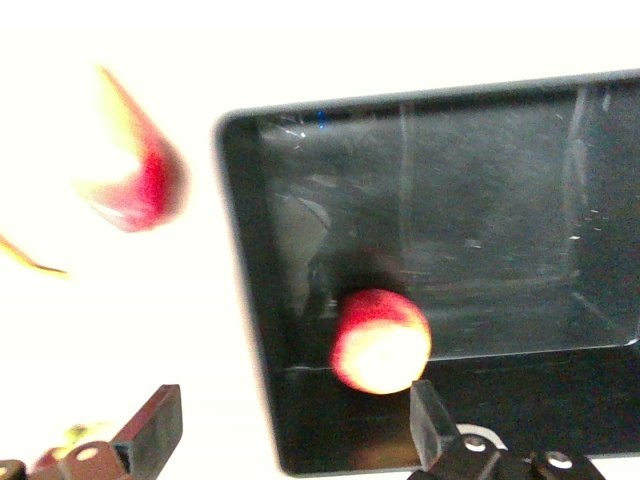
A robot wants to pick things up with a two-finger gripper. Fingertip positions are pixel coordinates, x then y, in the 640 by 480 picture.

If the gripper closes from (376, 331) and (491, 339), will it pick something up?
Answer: No

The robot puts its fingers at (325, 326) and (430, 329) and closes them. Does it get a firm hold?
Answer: Yes

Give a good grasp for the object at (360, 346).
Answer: [[320, 347], [436, 326]]

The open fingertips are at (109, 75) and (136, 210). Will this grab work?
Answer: No

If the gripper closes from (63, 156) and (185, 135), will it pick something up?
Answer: Yes

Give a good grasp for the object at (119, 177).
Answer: [[60, 116], [185, 188]]

